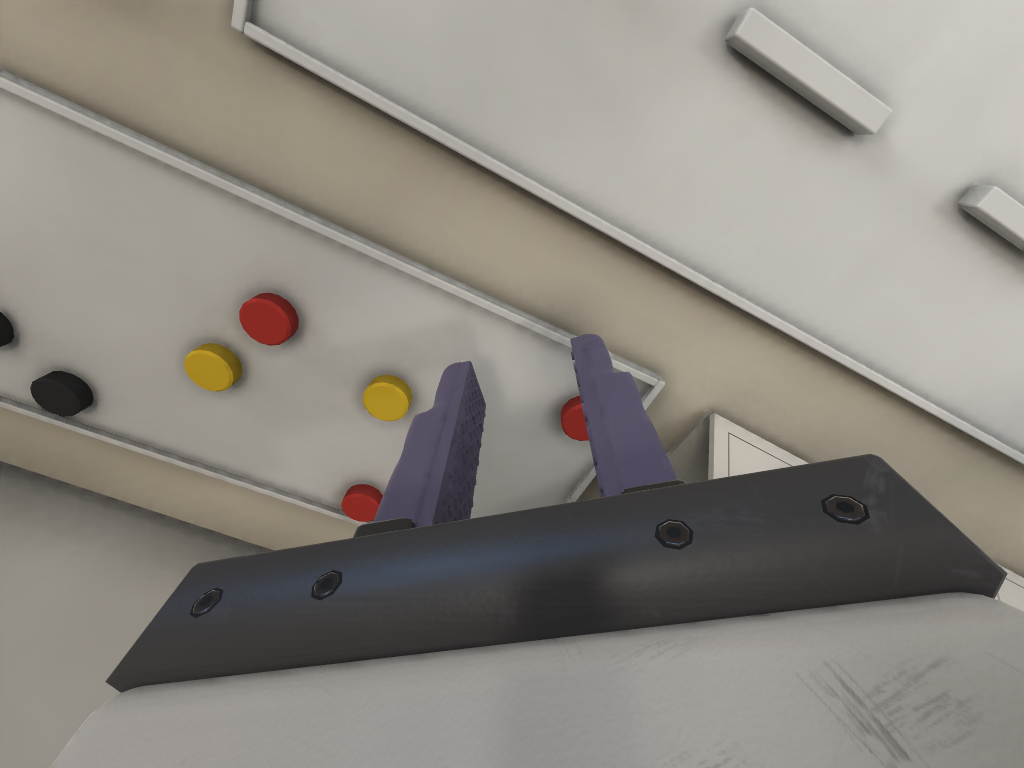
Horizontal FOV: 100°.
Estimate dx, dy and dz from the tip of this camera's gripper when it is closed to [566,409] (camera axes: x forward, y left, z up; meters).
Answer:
(0.052, -0.021, -0.016)

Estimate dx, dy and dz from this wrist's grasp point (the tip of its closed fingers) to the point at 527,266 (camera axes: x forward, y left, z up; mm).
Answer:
(30, -2, 46)

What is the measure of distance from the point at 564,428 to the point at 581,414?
0.44 inches

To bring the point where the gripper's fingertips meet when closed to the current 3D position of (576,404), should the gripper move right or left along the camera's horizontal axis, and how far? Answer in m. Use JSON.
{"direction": "right", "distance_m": 0.025}

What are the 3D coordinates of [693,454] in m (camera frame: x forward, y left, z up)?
(0.227, -0.096, -0.037)

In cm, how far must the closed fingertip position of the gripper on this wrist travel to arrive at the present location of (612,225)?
6.8

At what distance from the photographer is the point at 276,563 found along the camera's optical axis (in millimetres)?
70

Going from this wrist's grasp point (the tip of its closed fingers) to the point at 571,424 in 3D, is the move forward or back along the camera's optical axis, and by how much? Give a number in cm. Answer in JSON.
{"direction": "forward", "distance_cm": 5.3}

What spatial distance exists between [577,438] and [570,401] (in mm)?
19

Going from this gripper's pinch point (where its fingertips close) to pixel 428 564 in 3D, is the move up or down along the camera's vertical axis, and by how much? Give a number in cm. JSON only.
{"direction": "down", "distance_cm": 3.0}

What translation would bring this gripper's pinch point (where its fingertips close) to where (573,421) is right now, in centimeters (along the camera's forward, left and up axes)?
(5.2, -2.4, -2.2)

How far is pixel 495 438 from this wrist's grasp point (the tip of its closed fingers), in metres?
0.079

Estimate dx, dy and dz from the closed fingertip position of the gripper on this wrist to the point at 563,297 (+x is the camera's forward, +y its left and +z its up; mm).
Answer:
(37, -18, 34)

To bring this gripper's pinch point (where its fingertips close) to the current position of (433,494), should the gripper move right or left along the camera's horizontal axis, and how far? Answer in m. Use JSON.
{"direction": "left", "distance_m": 0.022}

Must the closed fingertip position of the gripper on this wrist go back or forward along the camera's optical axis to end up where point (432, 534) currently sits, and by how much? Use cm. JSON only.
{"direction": "back", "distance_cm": 8.6}

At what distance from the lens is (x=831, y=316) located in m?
0.185

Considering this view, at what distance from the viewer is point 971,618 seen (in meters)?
0.040

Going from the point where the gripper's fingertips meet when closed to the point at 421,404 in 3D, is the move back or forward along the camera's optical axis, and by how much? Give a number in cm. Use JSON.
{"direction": "forward", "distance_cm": 6.1}

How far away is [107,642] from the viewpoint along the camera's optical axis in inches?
8.74
